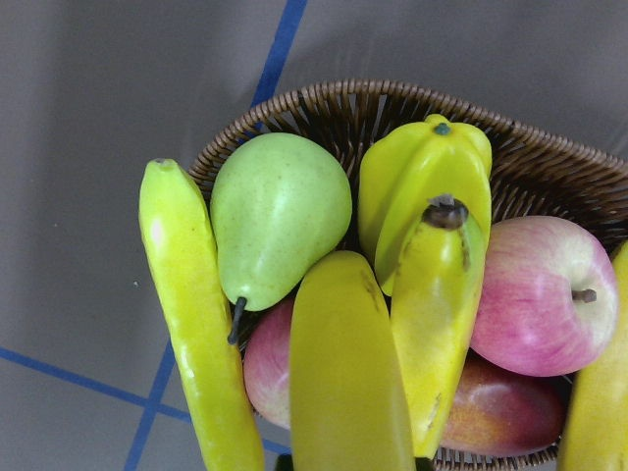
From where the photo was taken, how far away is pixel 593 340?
0.207m

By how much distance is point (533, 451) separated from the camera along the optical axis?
24.5 centimetres

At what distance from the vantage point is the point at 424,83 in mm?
297

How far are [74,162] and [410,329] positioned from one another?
0.268 meters

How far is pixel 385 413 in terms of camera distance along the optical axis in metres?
0.135

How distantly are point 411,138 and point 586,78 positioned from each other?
0.537 ft

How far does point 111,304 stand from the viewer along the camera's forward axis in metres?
0.374

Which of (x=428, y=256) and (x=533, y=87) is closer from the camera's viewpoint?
(x=428, y=256)

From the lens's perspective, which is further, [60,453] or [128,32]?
[60,453]

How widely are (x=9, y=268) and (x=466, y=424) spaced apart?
0.356 m

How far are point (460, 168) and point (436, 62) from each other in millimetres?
122

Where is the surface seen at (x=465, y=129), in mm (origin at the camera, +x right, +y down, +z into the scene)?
(72, -50, 216)

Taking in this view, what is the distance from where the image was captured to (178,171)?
0.220 meters

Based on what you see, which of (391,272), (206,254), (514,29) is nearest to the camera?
(391,272)

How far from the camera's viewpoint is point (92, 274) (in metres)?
0.363

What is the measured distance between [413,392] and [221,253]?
111mm

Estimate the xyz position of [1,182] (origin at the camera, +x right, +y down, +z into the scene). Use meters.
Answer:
(-0.230, -0.038, 0.332)

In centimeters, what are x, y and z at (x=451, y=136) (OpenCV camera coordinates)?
(6.2, -4.4, 20.5)

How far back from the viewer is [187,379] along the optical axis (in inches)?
9.46

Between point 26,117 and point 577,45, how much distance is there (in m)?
0.367

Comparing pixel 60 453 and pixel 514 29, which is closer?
pixel 514 29

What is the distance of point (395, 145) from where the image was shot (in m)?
0.217

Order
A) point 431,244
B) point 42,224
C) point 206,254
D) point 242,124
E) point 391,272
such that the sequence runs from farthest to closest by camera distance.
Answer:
1. point 42,224
2. point 242,124
3. point 206,254
4. point 391,272
5. point 431,244
